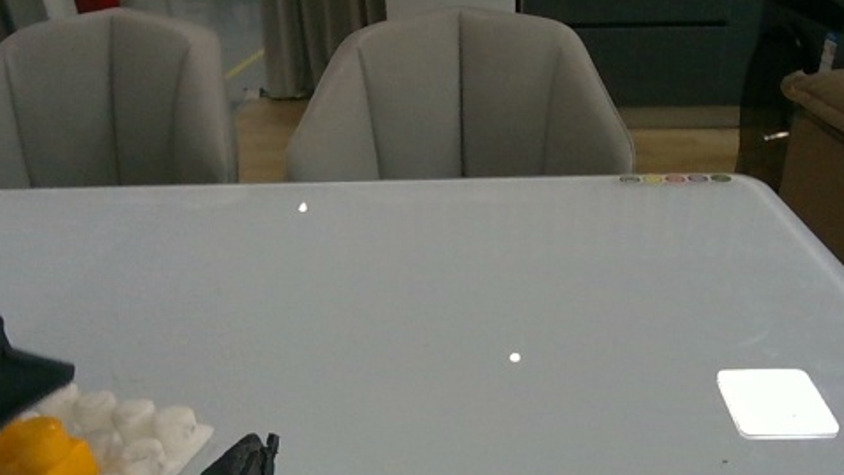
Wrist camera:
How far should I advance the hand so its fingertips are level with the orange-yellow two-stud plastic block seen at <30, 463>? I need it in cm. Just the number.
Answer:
20.0
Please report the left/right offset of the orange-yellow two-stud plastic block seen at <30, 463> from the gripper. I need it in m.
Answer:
left: 0.247
